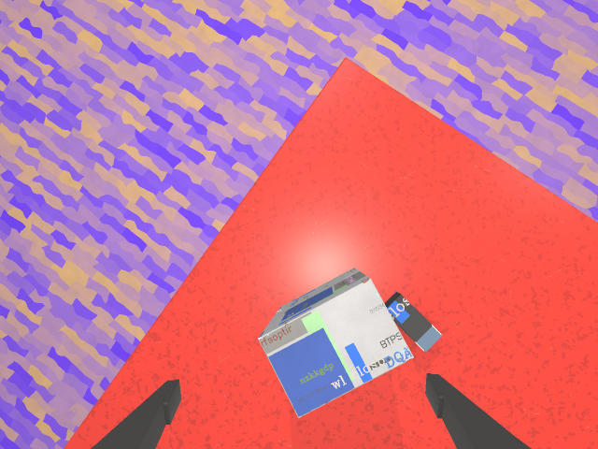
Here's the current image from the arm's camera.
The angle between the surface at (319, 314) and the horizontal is 0°.
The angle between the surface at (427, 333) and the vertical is 90°.
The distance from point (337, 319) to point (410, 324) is 143 millimetres.
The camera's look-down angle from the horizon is 85°.
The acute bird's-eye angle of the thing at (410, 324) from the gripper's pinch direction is 47°.
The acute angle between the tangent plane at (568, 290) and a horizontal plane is 0°.
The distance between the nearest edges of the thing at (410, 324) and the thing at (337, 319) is 4 millimetres.
